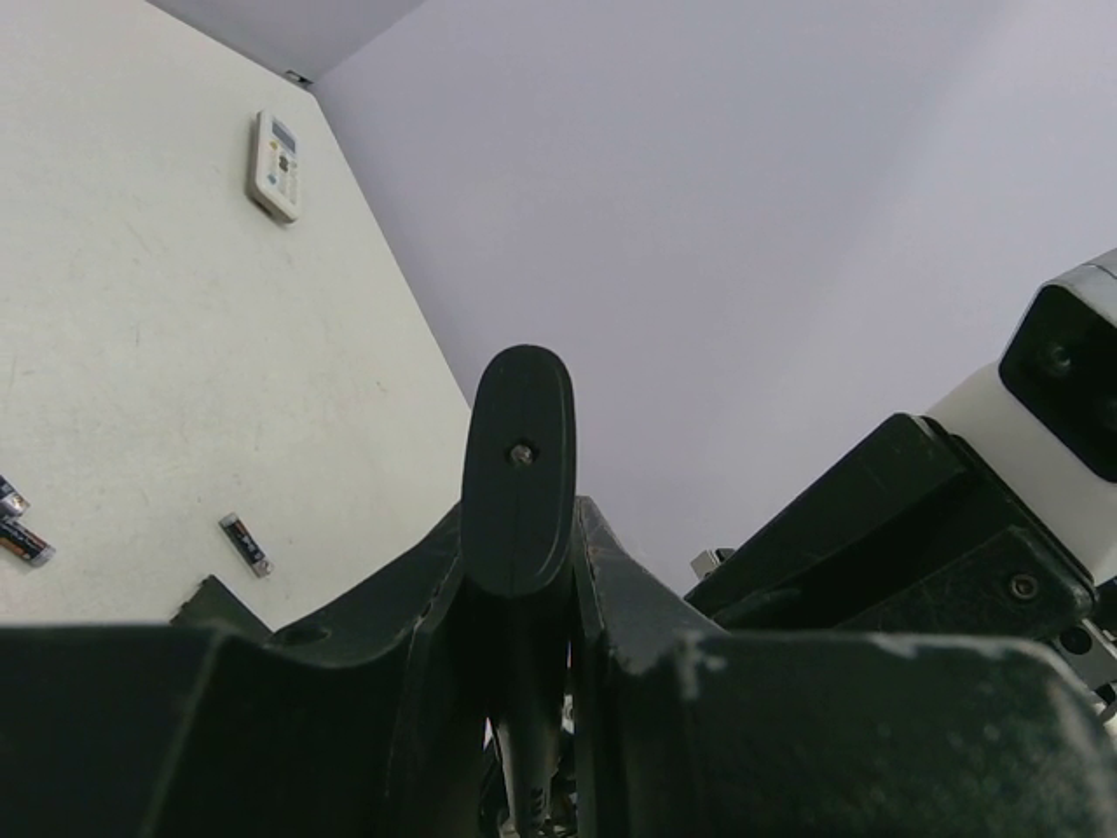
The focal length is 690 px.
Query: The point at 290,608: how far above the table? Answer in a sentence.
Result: Its height is 0.0 centimetres.
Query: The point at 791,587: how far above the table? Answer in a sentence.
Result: Its height is 29.9 centimetres.
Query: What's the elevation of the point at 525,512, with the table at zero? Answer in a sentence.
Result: Its height is 28.2 centimetres.
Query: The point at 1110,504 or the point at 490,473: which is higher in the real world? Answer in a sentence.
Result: It's the point at 1110,504.
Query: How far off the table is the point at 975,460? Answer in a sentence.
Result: Its height is 35.4 centimetres.
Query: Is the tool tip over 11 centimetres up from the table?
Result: Yes
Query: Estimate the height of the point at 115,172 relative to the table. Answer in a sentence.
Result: It's 0.0 centimetres up.
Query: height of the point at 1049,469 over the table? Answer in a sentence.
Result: It's 36.8 centimetres up.
